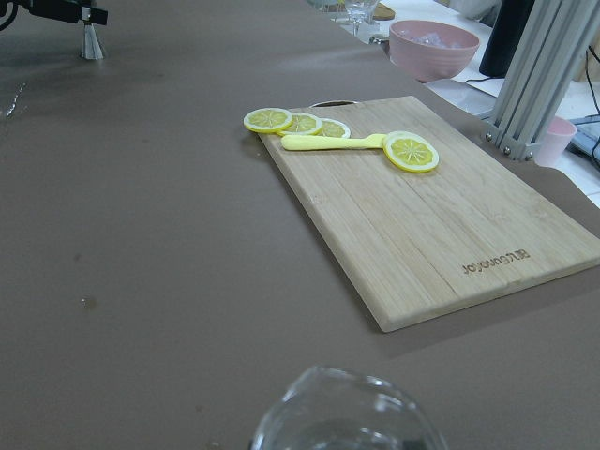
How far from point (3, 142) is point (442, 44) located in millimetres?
875

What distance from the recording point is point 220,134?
522mm

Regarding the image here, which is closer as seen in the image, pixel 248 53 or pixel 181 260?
pixel 181 260

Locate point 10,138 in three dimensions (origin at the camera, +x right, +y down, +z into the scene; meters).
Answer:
(-0.321, -0.094, 0.478)

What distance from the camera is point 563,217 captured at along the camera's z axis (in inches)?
16.65

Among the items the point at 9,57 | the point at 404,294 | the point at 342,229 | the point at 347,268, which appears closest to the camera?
the point at 404,294

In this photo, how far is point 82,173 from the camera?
44.0 cm

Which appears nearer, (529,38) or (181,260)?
(181,260)

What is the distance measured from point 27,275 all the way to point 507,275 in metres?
0.380

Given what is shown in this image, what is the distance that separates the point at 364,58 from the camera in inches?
30.06

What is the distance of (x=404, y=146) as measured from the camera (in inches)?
18.76

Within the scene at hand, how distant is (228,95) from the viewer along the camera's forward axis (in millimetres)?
608

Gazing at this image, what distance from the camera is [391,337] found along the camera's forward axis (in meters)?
0.318

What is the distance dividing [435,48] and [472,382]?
29.48 inches

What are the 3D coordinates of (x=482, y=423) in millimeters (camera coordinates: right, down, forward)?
(115, 127, 274)

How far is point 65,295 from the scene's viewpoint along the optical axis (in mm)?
322

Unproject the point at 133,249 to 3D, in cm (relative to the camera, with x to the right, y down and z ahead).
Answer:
(-14.1, 2.2, 36.4)

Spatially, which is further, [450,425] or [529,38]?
[529,38]

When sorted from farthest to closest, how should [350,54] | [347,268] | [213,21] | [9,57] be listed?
1. [213,21]
2. [350,54]
3. [9,57]
4. [347,268]

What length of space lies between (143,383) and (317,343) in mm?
118

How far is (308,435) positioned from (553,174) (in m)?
0.419

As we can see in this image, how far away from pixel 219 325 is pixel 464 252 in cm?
21.2

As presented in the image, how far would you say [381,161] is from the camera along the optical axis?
0.472 meters
